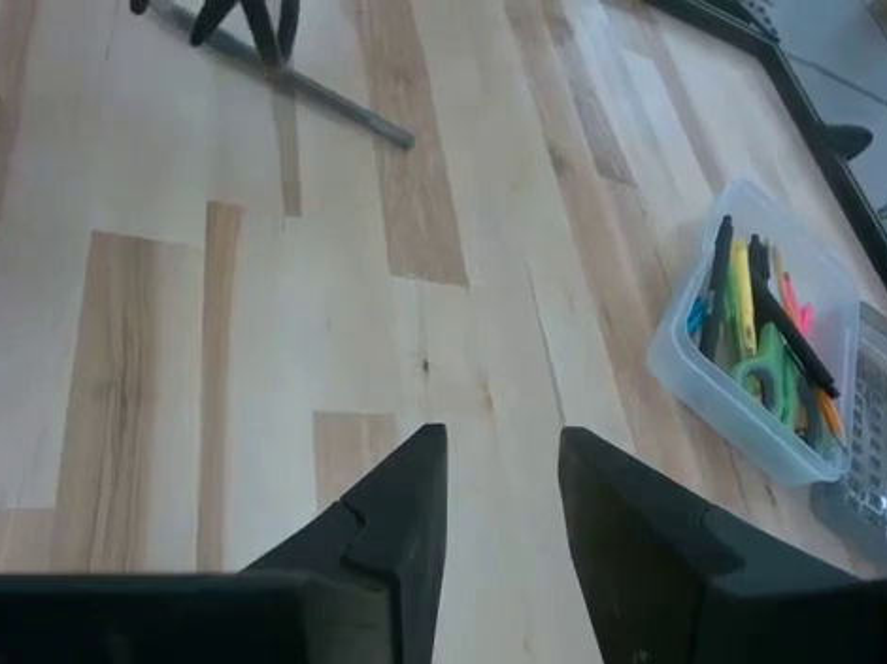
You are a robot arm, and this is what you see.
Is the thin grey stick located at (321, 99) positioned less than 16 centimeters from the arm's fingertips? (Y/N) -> N
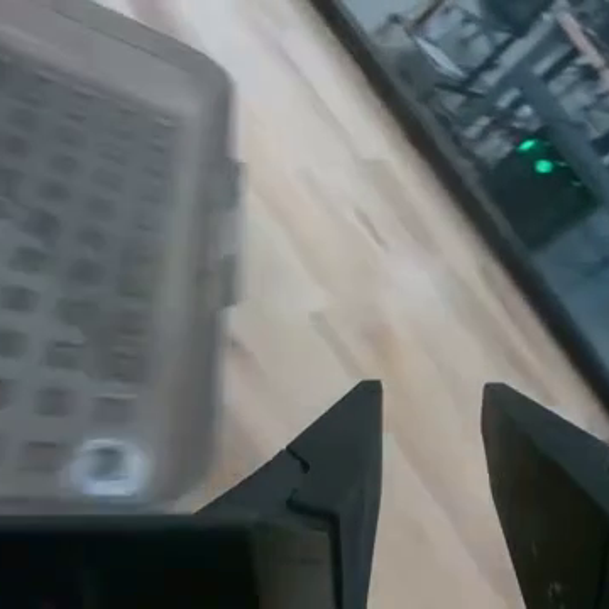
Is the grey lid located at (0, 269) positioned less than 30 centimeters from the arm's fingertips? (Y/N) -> Y
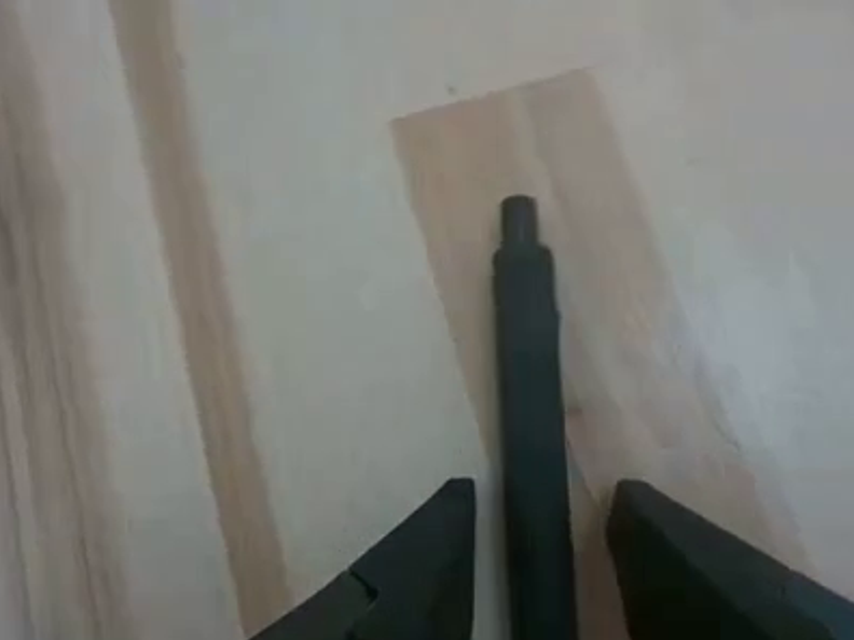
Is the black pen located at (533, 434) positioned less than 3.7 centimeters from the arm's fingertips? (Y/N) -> Y
